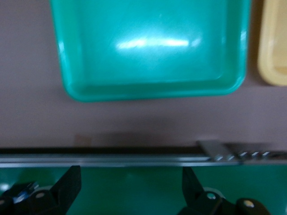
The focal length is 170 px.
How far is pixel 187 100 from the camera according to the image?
0.27 m

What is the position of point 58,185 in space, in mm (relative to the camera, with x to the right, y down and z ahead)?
(-59, 53, 118)

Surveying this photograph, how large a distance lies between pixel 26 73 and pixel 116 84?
142 millimetres

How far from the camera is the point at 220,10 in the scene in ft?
0.79

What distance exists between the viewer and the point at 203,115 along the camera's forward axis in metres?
0.27

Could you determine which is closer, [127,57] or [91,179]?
[91,179]

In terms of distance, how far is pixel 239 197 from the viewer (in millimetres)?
229

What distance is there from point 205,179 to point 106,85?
7.56 inches

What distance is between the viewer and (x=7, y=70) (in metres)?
0.27

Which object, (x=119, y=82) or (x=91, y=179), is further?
(x=119, y=82)

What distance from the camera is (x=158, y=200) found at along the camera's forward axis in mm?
231

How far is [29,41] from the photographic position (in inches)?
10.06

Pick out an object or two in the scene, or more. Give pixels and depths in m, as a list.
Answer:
- trays (150, 63): 0.258 m

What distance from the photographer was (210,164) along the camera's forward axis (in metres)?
0.22

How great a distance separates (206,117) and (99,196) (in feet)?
0.64

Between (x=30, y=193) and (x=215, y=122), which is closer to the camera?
(x=30, y=193)

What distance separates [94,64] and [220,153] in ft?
0.73

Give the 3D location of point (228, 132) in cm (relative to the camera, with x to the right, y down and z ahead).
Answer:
(13.6, 4.0, 27.9)
